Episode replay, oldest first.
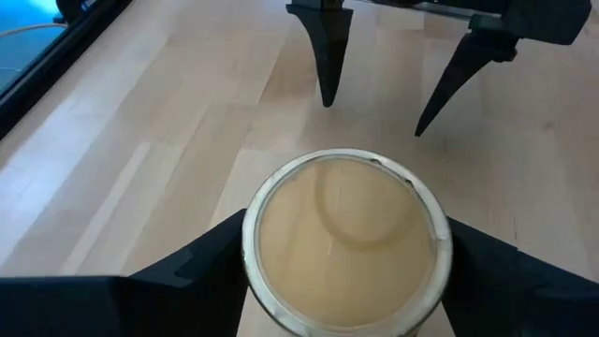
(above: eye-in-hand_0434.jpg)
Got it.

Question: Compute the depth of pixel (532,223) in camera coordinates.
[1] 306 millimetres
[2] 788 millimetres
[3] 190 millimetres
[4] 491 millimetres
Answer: 3

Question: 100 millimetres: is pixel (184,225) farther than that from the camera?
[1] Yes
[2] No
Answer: 1

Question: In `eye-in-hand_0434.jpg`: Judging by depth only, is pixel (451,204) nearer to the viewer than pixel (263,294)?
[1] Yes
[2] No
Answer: 2

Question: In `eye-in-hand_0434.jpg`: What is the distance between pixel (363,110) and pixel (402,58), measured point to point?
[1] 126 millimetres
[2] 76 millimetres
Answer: 2

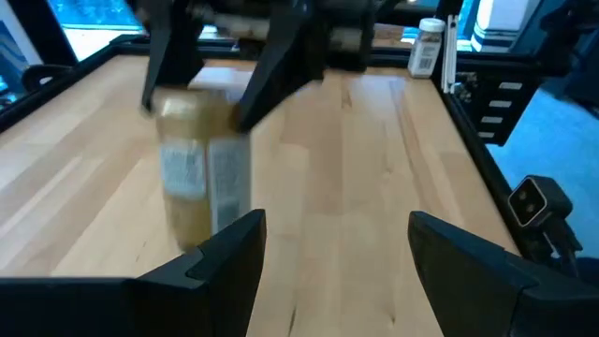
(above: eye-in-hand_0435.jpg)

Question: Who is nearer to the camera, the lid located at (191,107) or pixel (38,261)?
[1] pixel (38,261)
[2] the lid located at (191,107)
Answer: 2

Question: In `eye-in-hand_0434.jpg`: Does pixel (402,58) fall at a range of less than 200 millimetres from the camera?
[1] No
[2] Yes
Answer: 1

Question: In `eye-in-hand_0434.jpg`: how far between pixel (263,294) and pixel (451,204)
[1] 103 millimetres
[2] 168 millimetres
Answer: 2

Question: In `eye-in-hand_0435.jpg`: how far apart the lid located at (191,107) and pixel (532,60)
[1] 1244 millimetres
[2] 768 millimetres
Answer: 2

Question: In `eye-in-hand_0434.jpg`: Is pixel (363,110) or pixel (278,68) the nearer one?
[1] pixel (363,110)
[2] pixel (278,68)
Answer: 1

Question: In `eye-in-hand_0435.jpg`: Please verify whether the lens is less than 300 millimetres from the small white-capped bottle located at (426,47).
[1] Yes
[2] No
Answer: 2

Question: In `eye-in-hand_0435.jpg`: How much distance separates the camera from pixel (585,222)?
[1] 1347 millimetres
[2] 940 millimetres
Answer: 1

